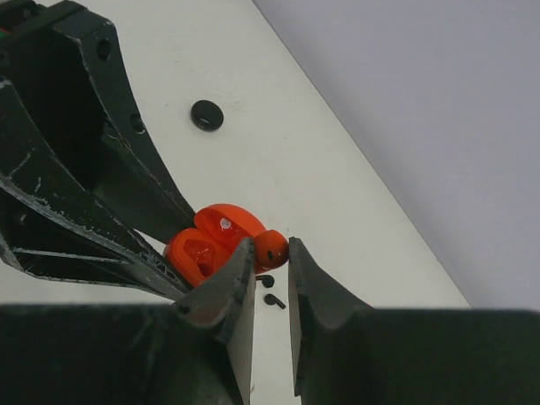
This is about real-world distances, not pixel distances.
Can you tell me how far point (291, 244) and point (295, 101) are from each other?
57.3 centimetres

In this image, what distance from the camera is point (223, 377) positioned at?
61mm

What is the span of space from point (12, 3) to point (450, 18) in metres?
0.615

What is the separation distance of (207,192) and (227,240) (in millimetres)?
299

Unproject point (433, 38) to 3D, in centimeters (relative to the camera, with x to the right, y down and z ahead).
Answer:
(27.5, -27.6, 57.2)

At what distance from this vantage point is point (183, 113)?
501mm

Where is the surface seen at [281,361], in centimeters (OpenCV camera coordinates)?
(1.4, 18.8, 40.5)

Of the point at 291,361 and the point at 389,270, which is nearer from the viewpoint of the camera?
the point at 291,361

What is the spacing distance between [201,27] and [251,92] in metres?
0.149

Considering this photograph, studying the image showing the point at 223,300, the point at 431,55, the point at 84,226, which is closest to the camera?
the point at 223,300

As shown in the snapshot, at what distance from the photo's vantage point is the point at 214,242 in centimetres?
16.9

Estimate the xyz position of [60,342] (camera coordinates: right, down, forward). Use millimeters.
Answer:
(-20, 13, 32)

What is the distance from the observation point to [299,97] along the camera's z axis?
2.221ft

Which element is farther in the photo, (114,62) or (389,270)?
(389,270)

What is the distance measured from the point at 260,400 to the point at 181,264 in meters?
0.286

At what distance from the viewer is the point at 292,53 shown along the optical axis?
2.498ft

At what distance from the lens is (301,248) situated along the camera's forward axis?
0.128 metres

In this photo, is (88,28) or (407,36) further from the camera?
(407,36)

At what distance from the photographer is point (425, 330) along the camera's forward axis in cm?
3.2

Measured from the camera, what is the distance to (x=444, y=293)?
637 mm

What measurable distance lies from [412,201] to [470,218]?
0.358 feet

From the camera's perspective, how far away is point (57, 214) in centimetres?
12.3

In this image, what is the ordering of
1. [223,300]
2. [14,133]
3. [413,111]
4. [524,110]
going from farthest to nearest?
[413,111] > [524,110] > [14,133] > [223,300]
